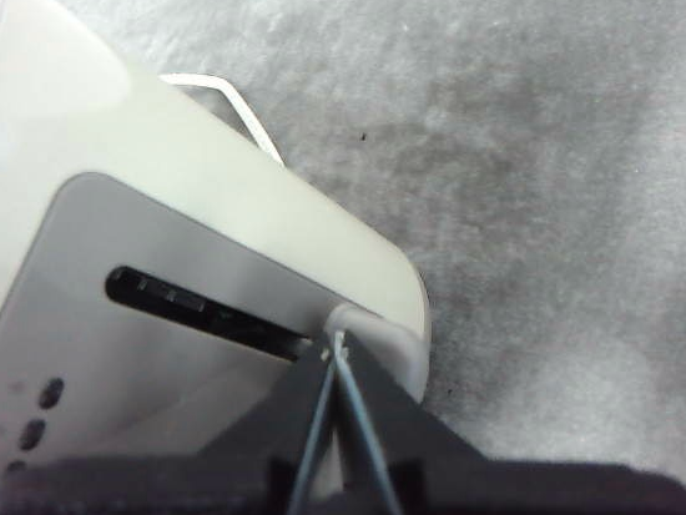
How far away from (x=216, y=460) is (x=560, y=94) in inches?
7.93

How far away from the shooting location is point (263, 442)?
0.275 feet

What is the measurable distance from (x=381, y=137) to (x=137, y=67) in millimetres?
160

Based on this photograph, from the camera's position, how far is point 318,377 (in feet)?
0.35

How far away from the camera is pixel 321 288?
146mm

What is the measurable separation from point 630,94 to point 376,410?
6.50 inches

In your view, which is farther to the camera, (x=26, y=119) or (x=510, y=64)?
(x=510, y=64)

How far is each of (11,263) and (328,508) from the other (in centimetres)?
7.0

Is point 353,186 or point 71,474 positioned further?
point 353,186

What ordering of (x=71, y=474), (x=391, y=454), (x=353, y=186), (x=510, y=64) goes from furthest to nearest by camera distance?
1. (x=353, y=186)
2. (x=510, y=64)
3. (x=391, y=454)
4. (x=71, y=474)

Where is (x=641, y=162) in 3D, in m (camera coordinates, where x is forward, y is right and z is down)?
(0.189, 0.100, -0.032)

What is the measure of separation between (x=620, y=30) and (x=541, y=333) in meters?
0.12

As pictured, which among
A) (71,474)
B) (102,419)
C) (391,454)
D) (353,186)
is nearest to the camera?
(71,474)

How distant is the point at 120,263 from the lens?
0.10 metres

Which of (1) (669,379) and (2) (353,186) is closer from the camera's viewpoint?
(1) (669,379)

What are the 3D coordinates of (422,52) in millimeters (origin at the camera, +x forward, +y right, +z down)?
(264, 38, -97)

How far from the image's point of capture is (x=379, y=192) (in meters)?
0.25

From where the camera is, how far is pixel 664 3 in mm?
203

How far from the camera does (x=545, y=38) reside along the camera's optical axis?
0.23 meters

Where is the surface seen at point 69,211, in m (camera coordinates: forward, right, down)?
(0.096, -0.047, -0.008)

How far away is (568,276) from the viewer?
0.19 m

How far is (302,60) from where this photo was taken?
319mm

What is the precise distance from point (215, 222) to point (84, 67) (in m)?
0.04
